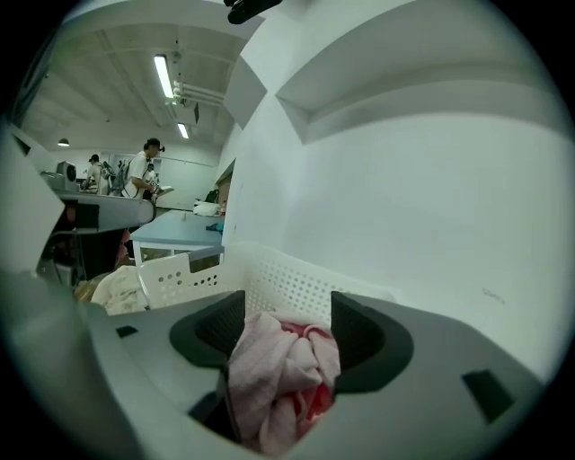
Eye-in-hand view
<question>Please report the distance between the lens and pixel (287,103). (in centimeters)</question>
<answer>Around 39.5 cm.</answer>
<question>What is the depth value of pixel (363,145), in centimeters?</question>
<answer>Around 26.9 cm.</answer>
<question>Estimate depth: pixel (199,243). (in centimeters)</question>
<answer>Around 78.9 cm.</answer>
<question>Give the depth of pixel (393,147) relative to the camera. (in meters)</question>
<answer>Around 0.210 m.</answer>
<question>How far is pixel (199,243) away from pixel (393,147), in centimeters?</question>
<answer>Around 101.0 cm.</answer>
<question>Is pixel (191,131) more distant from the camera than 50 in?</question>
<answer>Yes.</answer>
